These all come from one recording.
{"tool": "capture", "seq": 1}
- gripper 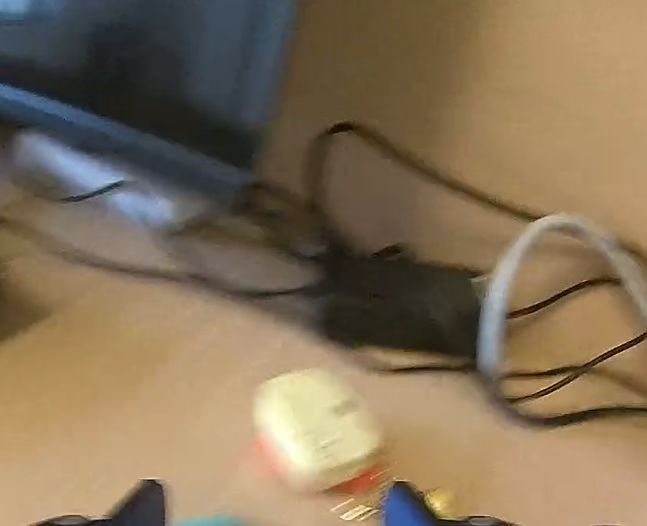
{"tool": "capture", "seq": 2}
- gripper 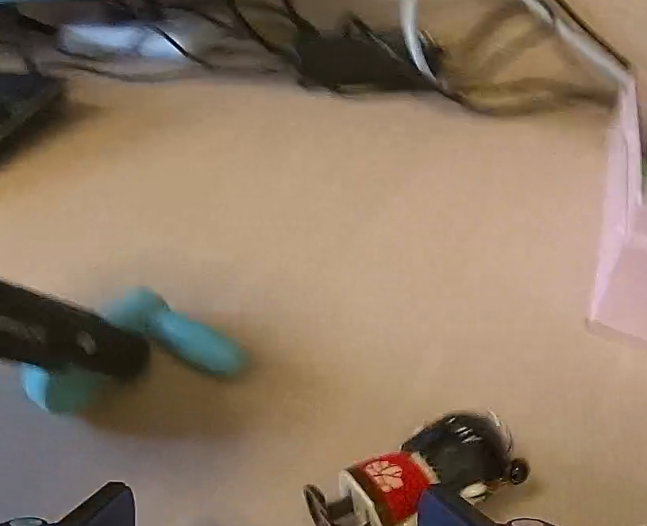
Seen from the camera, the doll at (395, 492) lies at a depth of 160 mm.
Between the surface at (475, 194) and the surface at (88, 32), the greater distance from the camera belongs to the surface at (88, 32).
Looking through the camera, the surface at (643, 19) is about 379 mm away.
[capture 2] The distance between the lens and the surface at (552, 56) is 433 mm.
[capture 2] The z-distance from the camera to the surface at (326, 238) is 298 mm.
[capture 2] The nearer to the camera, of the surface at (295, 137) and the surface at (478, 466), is the surface at (478, 466).
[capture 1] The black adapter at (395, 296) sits 332 mm from the camera.
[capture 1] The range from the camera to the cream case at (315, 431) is 246 mm.
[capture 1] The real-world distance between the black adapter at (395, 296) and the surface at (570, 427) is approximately 133 mm.
